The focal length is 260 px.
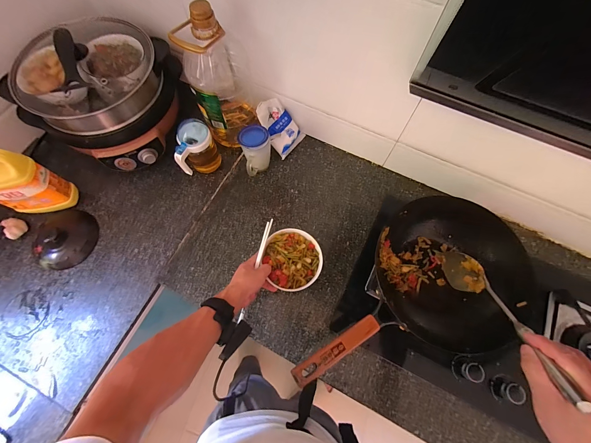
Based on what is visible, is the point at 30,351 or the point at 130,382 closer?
the point at 130,382

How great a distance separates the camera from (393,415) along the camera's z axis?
0.581 meters

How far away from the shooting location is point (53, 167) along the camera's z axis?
788 millimetres

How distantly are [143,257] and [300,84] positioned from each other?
2.053ft

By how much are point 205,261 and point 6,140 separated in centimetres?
69.2

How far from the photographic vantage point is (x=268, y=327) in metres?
0.637

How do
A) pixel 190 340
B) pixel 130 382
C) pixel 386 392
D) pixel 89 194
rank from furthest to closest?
pixel 89 194 > pixel 386 392 > pixel 190 340 > pixel 130 382

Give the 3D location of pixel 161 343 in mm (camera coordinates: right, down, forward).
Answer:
(-191, 173, 372)

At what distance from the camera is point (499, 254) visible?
580 mm

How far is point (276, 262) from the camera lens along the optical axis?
0.621m

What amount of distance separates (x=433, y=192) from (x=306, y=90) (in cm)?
46.8

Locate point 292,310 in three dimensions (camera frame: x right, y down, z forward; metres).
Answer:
(-0.007, 0.222, 0.653)

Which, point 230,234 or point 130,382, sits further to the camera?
point 230,234

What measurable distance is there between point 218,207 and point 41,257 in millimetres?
468

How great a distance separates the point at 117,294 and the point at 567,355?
2.777ft

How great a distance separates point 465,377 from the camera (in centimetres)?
58.3

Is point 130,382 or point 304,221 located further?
point 304,221

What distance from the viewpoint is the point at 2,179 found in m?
0.580

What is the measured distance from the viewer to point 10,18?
0.715 m

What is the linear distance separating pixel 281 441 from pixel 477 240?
56.8 cm

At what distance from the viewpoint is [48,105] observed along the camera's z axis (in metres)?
0.647

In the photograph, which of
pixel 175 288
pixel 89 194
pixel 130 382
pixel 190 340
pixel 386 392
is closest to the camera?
pixel 130 382

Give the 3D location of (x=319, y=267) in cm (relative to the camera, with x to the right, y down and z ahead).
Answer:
(5.8, 11.1, 62.8)
